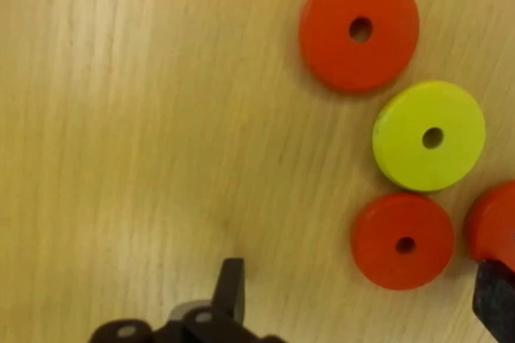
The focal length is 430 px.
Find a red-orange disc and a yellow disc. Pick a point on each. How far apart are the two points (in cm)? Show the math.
Red-orange disc: at (402, 230), depth ≈ 15.3 cm
Yellow disc: at (428, 134), depth ≈ 14.7 cm
Gap in the image plane ≈ 3.4 cm
Depth gap = 15.3 - 14.7 = 0.6 cm
Straight-line distance = √(gap in the image plane² + depth gap²) = √(3.4² + 0.6²) = 3.5 cm
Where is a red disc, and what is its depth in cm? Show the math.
Pixel: (357, 34)
Edges: (300, 46), (415, 46)
Size in the image = 415 - 300 = 115 px
Actual size ≈ 3.5 cm
Distance = focal length · actual size / size in the image = 430 · 3.5 / 115 = 13.1 cm
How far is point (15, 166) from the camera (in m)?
0.15
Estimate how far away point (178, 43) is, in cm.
14.0
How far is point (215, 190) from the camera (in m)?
0.16
